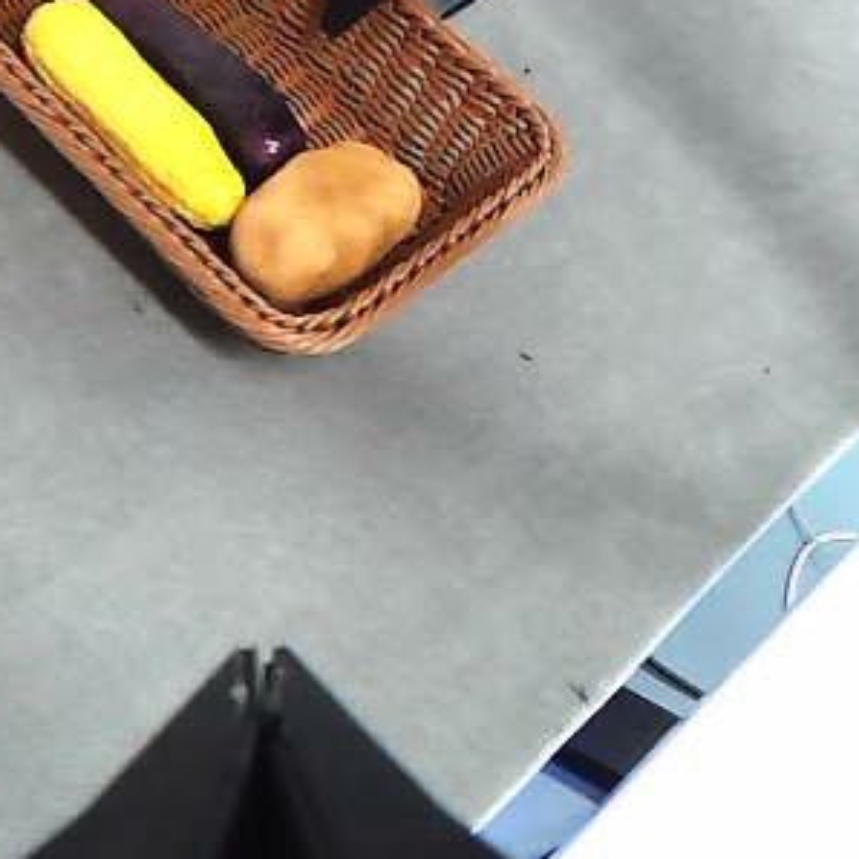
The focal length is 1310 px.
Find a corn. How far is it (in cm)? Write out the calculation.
Location: (76, 44)
Endpoints: (36, 9), (236, 209)
Size in pixels = sqrt((236 - 36)^2 + (209 - 9)^2) = 283 px
Actual size ≈ 12.6 cm
Depth = focal length * actual size / size in pixels = 1310 * 12.6 / 283 = 58.3 cm
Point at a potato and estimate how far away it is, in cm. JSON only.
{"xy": [338, 203], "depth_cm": 55.4}
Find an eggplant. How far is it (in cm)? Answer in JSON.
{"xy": [255, 122], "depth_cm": 56.9}
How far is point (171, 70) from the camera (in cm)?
57.6
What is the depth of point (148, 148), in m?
0.56
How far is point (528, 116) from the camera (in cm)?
59.0
